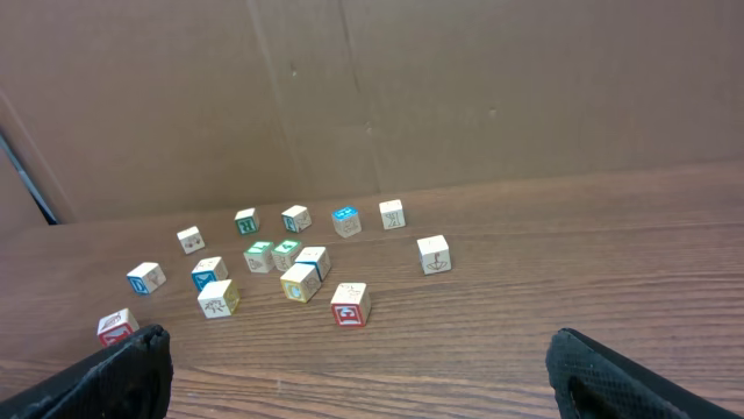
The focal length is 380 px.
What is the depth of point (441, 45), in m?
0.536
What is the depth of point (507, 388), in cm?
27.8
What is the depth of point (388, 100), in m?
0.587
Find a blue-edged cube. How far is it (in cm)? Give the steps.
Location: (210, 271)
Edges: (193, 279), (224, 264)
Size in the image = sqrt((224 - 193)^2 + (279 - 264)^2) = 34 px
Actual size ≈ 4.2 cm
Depth = focal length * actual size / size in the image = 380 * 4.2 / 34 = 46.9 cm
